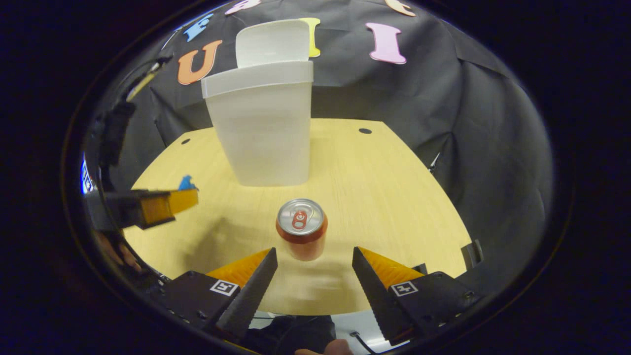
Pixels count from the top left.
the tall white bin seen at 263,128–the table seen at 374,187 distance (inches) ... 11
the table seen at 374,187 range from camera (inches) ... 14
3D distance between point 331,158 and the red pop can seen at 301,234 (inches) ... 12
less depth (the red pop can seen at 301,234 vs point 323,124) ... red pop can seen at 301,234
depth to point 236,76 (inches) ... 6
closer to camera (the tall white bin seen at 263,128 vs point 340,272) ... point 340,272
distance from point 305,180 to point 236,76 (inches) ... 11
point 343,146 depth (inches) ... 19
